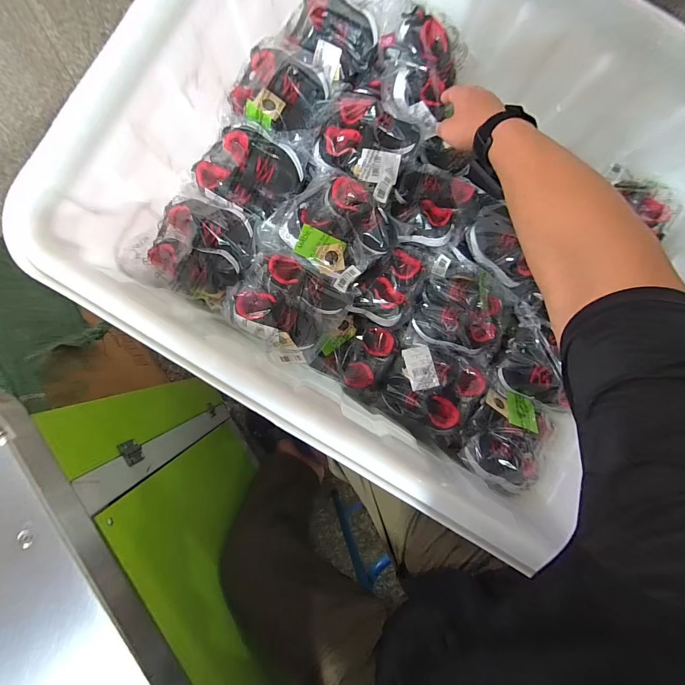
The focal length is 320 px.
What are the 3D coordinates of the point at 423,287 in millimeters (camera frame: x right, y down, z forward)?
(159, -109, 639)

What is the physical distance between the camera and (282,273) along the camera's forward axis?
545 millimetres

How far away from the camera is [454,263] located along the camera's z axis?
2.078 ft

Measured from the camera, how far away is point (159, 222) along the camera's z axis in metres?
0.57

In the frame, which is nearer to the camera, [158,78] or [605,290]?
[605,290]

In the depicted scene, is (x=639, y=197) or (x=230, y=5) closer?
(x=230, y=5)

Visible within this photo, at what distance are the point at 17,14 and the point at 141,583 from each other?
69.18 inches

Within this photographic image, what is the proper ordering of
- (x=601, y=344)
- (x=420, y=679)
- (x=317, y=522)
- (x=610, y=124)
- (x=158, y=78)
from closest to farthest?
(x=601, y=344) < (x=420, y=679) < (x=158, y=78) < (x=610, y=124) < (x=317, y=522)

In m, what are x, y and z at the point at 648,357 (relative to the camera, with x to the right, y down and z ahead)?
(0.180, 0.008, 0.195)

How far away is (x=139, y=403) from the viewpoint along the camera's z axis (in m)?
0.64

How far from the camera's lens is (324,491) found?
108.7cm

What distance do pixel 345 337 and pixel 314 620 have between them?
0.46m

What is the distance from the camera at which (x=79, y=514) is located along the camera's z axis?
1.229 ft

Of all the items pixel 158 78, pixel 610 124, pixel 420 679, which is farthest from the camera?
pixel 610 124

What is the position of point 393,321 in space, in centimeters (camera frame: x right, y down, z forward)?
(9.6, -4.2, 61.7)

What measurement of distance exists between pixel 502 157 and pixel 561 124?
0.37m

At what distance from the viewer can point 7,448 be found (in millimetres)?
344

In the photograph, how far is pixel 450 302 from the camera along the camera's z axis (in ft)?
1.98

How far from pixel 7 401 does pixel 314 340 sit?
0.39 m

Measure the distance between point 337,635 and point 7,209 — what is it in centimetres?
74.8

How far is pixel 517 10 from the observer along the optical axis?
490 millimetres

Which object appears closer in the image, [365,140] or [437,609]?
[437,609]

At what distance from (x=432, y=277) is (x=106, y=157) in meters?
0.55
